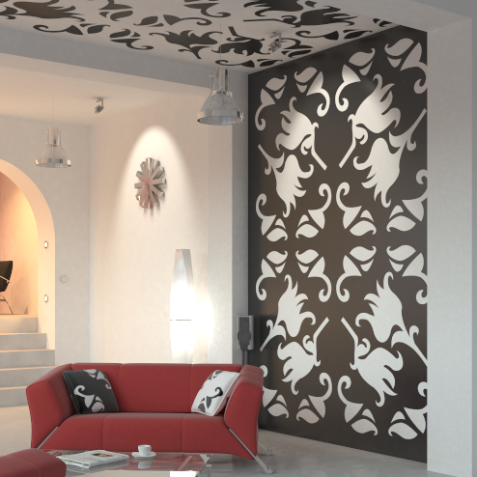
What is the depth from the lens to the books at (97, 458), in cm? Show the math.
Opposite edges: (64, 463), (126, 454)
Real span parallel to the image plane ≈ 38.7 cm
Span in the image = sqrt((126 - 64)^2 + (463 - 454)^2) = 63 px
Focal length ≈ 860 px
Distance = focal length * real span / span in the image = 860 * 38.7 / 63 = 528.3 cm
